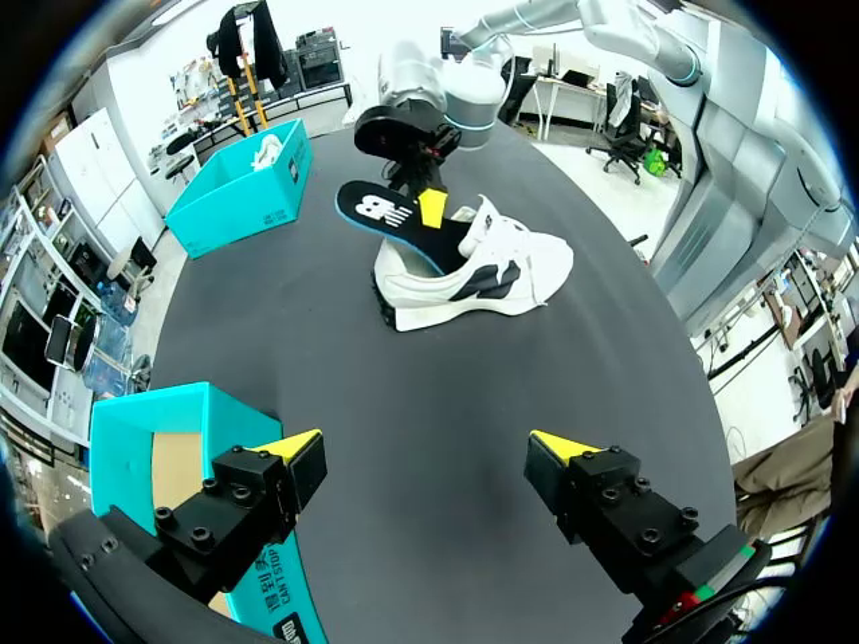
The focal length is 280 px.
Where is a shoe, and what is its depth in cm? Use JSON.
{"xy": [514, 269], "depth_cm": 33.9}
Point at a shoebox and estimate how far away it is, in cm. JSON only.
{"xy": [231, 201], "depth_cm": 42.1}
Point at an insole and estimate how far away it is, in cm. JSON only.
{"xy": [373, 207], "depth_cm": 25.4}
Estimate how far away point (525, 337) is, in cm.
35.8
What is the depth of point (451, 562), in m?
0.223
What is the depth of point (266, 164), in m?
0.510
